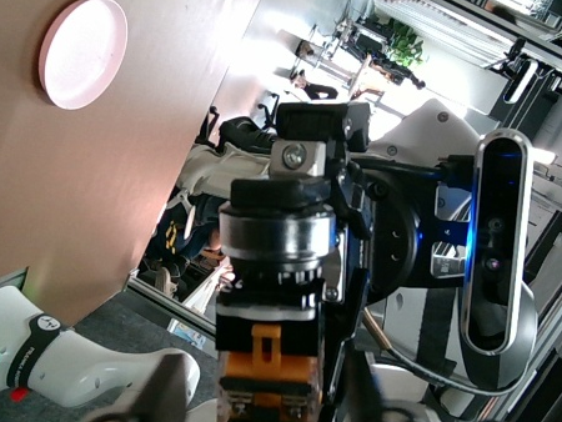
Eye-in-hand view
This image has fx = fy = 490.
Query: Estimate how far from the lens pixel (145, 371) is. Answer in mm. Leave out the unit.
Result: 884
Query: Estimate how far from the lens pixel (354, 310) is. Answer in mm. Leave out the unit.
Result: 196
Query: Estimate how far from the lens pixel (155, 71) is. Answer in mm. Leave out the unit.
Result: 1054
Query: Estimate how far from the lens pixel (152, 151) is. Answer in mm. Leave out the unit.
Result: 1260
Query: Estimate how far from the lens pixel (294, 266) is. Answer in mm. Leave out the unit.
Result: 141
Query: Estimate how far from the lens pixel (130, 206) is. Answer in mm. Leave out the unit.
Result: 1305
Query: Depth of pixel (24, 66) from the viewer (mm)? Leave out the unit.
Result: 683
